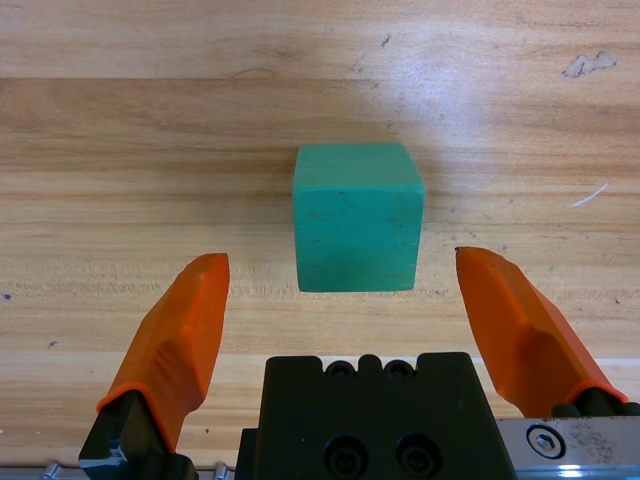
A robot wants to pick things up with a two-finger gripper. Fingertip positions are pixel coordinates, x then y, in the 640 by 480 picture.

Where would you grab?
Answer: [[269, 203], [433, 202]]

